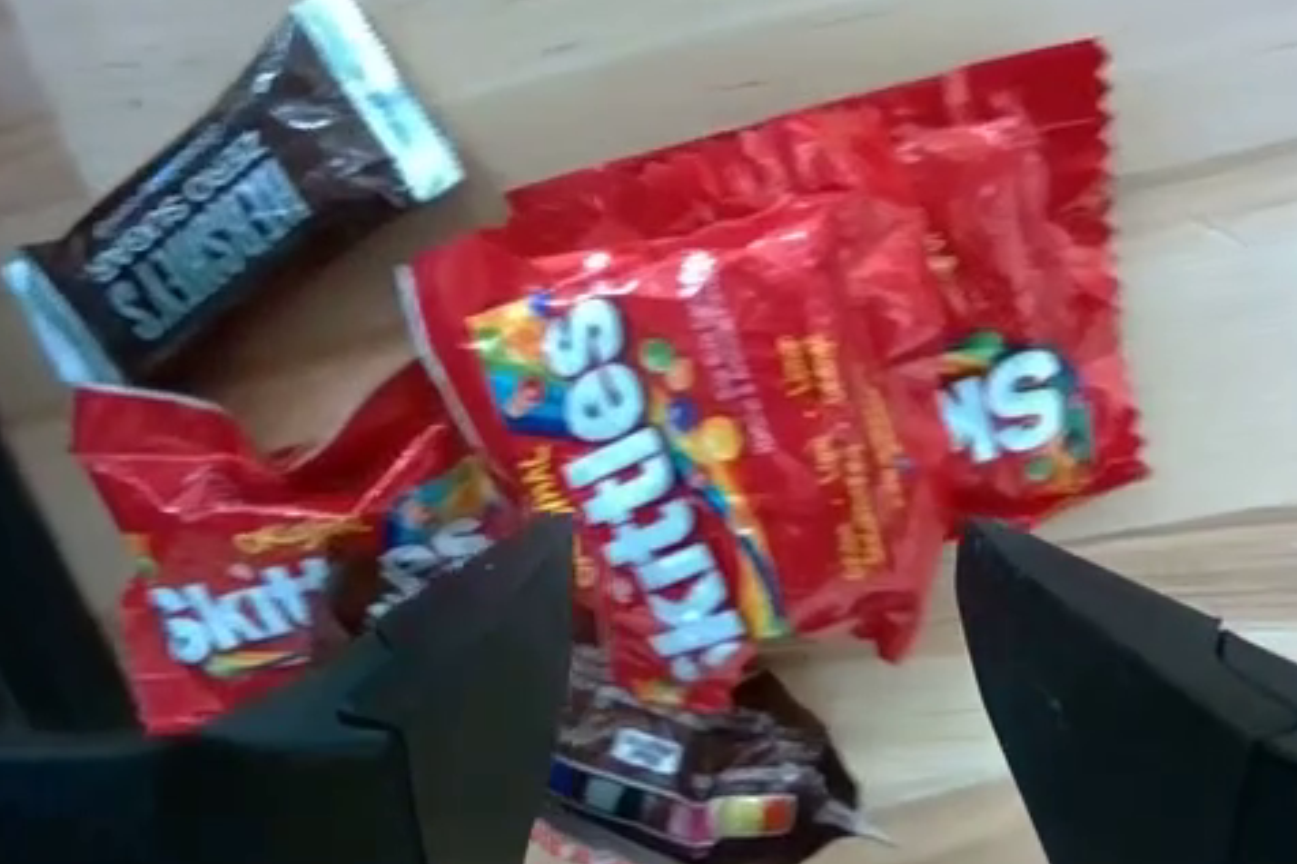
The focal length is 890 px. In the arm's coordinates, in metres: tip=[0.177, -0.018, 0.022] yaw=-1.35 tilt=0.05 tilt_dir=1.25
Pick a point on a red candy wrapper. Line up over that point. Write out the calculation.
Red candy wrapper: pixel (241, 519)
Spot straight below the gripper: (769, 537)
Gap right in the image ~ -0.079 m
Gap up in the image ~ -0.006 m (measured parallel to the ground, though from here the point appears above the landing spot)
Image right, in the arm's axes = (cos(yaw), sin(yaw)) = (cos(-1.35), sin(-1.35)) = (0.219, -0.976)
Image up, in the arm's axes = (-sin(yaw), cos(yaw)) = (0.976, 0.219)
Move = gap right * image right + gap up * image up = -0.079 * (0.219, -0.976) + (-0.006) * (0.976, 0.219) = (-0.023, 0.076) m
New position = tip + move = (0.177, -0.018) + (-0.023, 0.076) = (0.154, 0.058) m
Length of the move = sqrt((-0.023)**2 + 0.076**2) = 0.079 m
Lined up to begin with (within 0.02 m)? 0.079 >= 0.02, so no
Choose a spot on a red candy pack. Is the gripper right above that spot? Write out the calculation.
Red candy pack: pixel (685, 407)
Spot straight below the gripper: (769, 537)
Gap right in the image ~ -0.011 m
Gap up in the image ~ 0.016 m
Image right, in the arm's axes = (cos(yaw), sin(yaw)) = (cos(-1.35), sin(-1.35)) = (0.219, -0.976)
Image up, in the arm's axes = (-sin(yaw), cos(yaw)) = (0.976, 0.219)
Move = gap right * image right + gap up * image up = -0.011 * (0.219, -0.976) + 0.016 * (0.976, 0.219) = (0.013, 0.014) m
New position = tip + move = (0.177, -0.018) + (0.013, 0.014) = (0.190, -0.004) m
Length of the move = sqrt(0.013**2 + 0.014**2) = 0.019 m
Lined up (within 0.02 m)? 0.019 < 0.02, so yes
